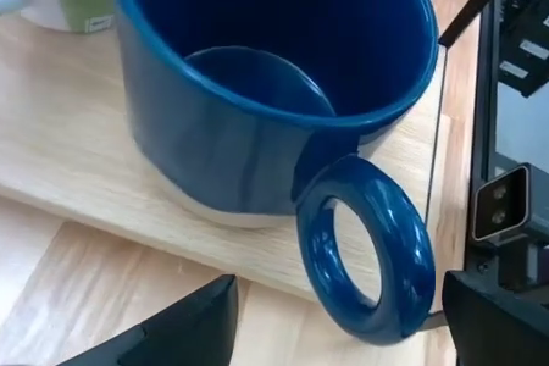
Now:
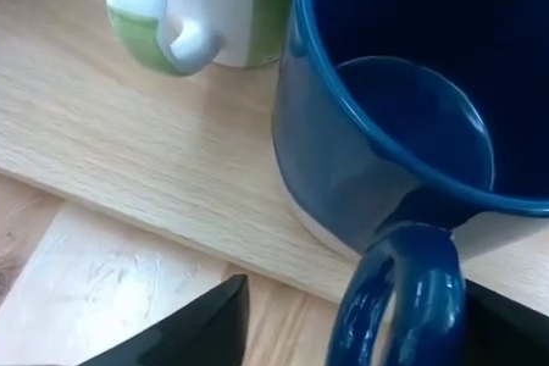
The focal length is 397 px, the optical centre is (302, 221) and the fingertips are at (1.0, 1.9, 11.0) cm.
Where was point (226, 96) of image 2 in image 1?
[53, 58]
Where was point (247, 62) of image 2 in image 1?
[68, 25]
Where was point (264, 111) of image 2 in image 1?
[99, 76]
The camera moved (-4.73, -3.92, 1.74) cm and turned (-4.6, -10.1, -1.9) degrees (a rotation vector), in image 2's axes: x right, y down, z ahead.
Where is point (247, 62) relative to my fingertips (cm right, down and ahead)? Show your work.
Same point in image 1: (68, 25)
Lens distortion: small
With the camera's turn undone = (68, 25) rotated by (4.6, 10.1, 1.9) degrees = (153, -4)
Shift in x = 153 - 247 = -94 px
Pixels from centre = 153 - 302 = -149 px
Depth = (focal length * move right - pixels from centre * move ahead) / shift = (397 * (-4.73) - (-149) * 1.74) / (-94) = (-1877.81 - (-259.26)) / (-94) = -1618.55 / (-94) = 17.2 cm
Right of the camera = (x - centre x) * depth / focal length = (247 - 302) * 17.2 / 397 = -2.4 cm
Down from the camera = (y - centre y) * depth / focal length = (62 - 221) * 17.2 / 397 = -6.9 cm
From the fingertips = (right, down, depth) - fingertips = (-2.4, -6.9, 17.2) - (1.0, 1.9, 11.0) = (-3.4, -8.8, 6.2) cm
Would closing now pinch that exact spot? no
